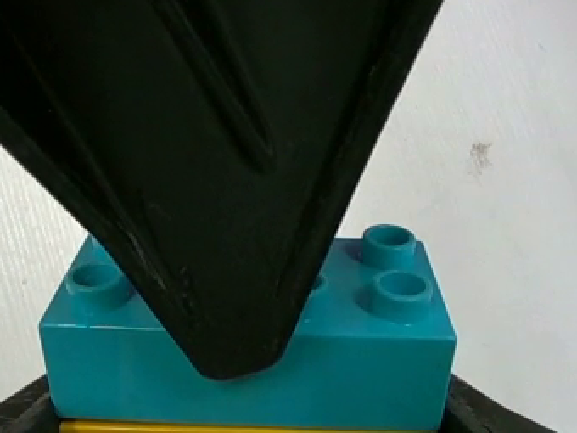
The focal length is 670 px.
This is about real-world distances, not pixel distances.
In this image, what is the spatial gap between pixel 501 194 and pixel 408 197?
2.36 inches

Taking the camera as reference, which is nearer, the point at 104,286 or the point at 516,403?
the point at 104,286

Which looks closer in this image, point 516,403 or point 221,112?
point 221,112

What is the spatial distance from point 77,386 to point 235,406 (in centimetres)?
2.6

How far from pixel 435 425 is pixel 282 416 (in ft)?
0.080

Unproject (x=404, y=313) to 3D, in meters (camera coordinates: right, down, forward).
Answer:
(0.018, 0.015, 0.102)

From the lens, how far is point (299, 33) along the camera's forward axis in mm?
67

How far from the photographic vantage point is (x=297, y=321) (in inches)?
3.64

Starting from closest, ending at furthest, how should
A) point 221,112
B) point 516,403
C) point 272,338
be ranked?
point 221,112 → point 272,338 → point 516,403

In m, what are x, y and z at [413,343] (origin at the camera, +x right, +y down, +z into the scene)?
(0.019, 0.019, 0.100)

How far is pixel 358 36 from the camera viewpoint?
2.63 inches

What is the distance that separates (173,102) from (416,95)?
1.135ft

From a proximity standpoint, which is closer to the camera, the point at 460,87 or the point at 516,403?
the point at 516,403

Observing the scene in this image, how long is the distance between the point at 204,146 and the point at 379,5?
0.075ft

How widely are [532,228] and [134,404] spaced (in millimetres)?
339

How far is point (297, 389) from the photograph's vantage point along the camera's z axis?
0.342 feet

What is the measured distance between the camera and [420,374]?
10.3cm

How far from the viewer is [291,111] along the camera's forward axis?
0.072 metres

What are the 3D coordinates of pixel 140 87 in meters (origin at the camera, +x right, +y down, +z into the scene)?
(-0.015, -0.013, 0.068)

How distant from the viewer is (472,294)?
0.379 metres

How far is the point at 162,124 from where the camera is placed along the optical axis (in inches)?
2.79

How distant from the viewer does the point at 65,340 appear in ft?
0.329

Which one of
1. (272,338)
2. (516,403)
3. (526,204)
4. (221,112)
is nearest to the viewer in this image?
(221,112)
